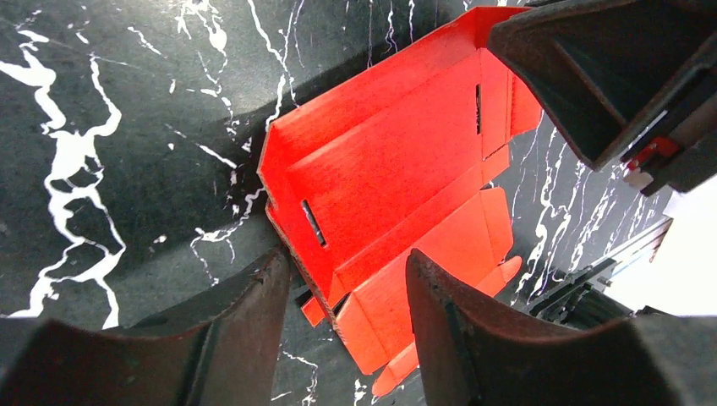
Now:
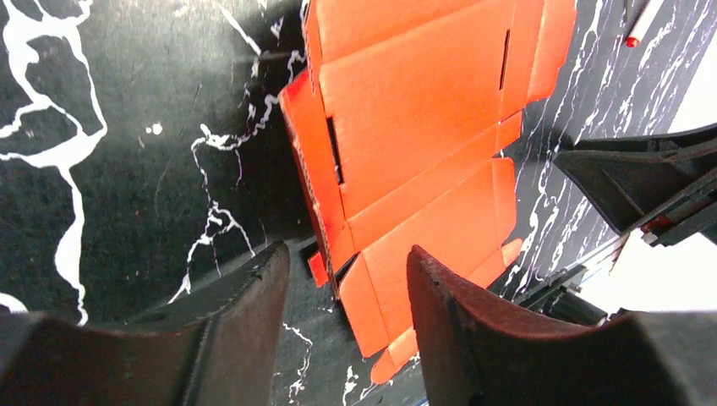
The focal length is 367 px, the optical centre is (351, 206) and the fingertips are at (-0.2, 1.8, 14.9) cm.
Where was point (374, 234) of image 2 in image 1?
[363, 276]
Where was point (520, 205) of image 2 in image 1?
[521, 221]
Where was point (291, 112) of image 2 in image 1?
[268, 207]
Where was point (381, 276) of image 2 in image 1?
[374, 308]
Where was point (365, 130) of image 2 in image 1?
[339, 201]
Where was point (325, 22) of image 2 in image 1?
[287, 136]
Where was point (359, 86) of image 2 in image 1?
[327, 172]
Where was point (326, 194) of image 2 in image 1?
[311, 255]
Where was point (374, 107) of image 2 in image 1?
[344, 183]
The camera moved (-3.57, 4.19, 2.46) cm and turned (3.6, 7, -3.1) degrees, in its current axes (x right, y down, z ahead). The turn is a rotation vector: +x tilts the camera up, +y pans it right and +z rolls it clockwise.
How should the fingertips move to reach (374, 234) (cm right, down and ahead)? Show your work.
In image 1: (363, 276)
Lens distortion: small
Without the rotation = (363, 276) rotated by (-3.6, -7, 3.1) degrees = (313, 300)
Shift in y = 300 − 234 = 66 px
Pixels from centre = 300 − 206 = 94 px
Depth = (focal length × move down − pixels from centre × move ahead) / shift = (367 × 4.19 − 94 × 2.46) / 66 = (1537.73 − 231.24) / 66 = 1306.49 / 66 = 19.8 cm
Right of the camera = (x − centre x) × depth / focal length = (374 − 351) × 19.8 / 367 = 1.2 cm
Down from the camera = (y − centre y) × depth / focal length = (234 − 206) × 19.8 / 367 = 1.5 cm
Offset = (right, down, depth) − fingertips = (1.2, 1.5, 19.8) − (-0.2, 1.8, 14.9) = (1.4, -0.3, 4.9) cm
Is that point where the fingertips would close? no
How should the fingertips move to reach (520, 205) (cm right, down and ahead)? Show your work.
In image 1: (521, 221)
Lens distortion: small
Without the rotation = (521, 221) rotated by (-3.6, -7, 3.1) degrees = (468, 251)
Shift in x = 468 − 520 = -52 px
Pixels from centre = 468 − 351 = 117 px
Depth = (focal length × move right − pixels from centre × move ahead) / shift = (367 × (-3.57) − 117 × 2.46) / (-52) = (-1310.19 − 287.82) / (-52) = -1598.01 / (-52) = 30.7 cm
Right of the camera = (x − centre x) × depth / focal length = (520 − 351) × 30.7 / 367 = 14.1 cm
Down from the camera = (y − centre y) × depth / focal length = (205 − 206) × 30.7 / 367 = -0.1 cm
Offset = (right, down, depth) − fingertips = (14.1, -0.1, 30.7) − (-0.2, 1.8, 14.9) = (14.3, -1.9, 15.8) cm
Is that point where the fingertips would close? no
